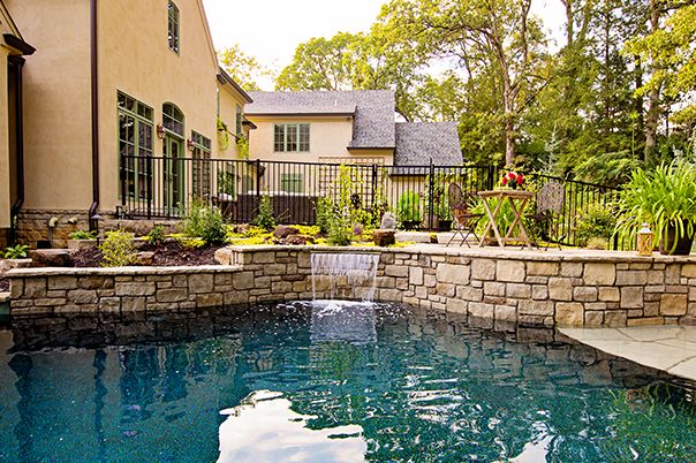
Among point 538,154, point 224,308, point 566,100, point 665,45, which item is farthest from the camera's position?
point 538,154

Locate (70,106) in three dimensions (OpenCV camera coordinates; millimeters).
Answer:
(-4639, -2093, 7391)

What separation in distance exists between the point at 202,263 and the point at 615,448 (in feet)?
16.8

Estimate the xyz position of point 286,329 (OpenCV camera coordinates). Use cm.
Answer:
(-63, 101, 453)

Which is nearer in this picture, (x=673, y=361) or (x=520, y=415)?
(x=520, y=415)

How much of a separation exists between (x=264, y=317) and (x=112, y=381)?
2079 millimetres

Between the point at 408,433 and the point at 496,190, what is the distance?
4.10 m

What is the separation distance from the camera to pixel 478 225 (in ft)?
24.3

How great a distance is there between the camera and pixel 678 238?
4781 millimetres

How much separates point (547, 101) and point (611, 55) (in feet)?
8.68

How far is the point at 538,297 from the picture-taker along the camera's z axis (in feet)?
15.7

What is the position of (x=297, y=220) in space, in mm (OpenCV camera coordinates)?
(-1094, -239, 9633)

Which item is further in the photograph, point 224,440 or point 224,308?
point 224,308

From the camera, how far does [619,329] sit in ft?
15.0

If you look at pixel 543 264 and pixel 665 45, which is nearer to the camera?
pixel 543 264

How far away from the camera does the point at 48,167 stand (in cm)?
741

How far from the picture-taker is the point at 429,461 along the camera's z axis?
221 centimetres

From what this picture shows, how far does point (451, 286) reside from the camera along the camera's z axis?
537 centimetres

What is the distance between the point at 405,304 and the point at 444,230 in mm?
3880

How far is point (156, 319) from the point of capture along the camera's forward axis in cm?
487

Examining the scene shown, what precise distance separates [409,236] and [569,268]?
3528mm

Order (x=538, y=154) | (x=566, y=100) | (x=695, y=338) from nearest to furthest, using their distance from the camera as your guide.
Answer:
(x=695, y=338) < (x=566, y=100) < (x=538, y=154)

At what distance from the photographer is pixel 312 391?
10.0 feet
